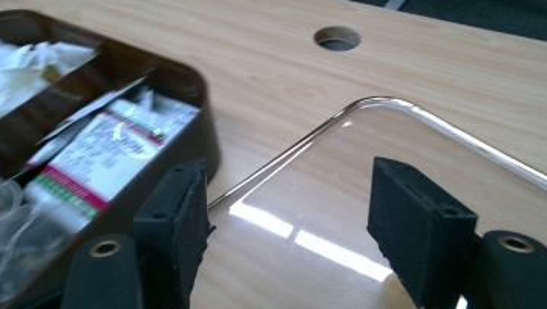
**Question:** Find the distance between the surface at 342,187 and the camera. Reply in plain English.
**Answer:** The camera is separated from the surface at 342,187 by 0.240 meters.

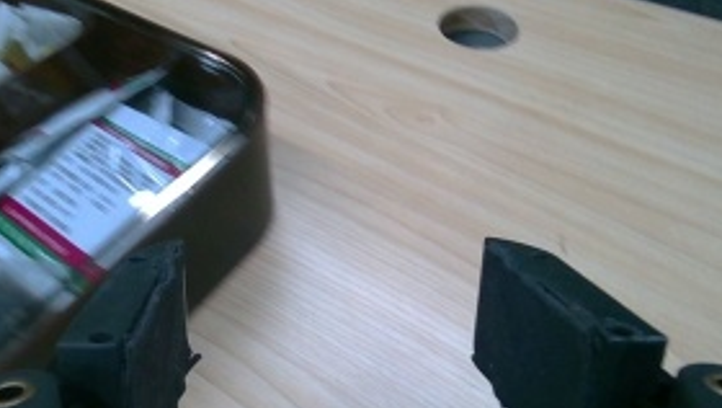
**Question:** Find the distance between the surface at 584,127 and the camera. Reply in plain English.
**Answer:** The camera is separated from the surface at 584,127 by 0.320 meters.

